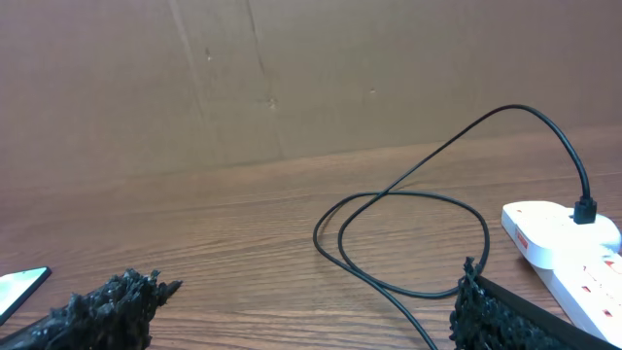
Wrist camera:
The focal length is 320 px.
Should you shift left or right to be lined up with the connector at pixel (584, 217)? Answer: Right, judging by the image.
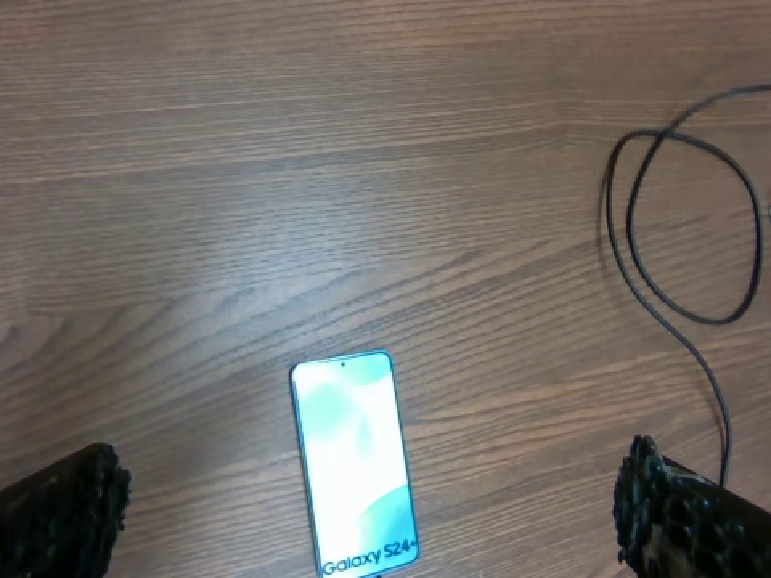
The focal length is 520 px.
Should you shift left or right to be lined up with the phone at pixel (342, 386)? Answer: Left, judging by the image.
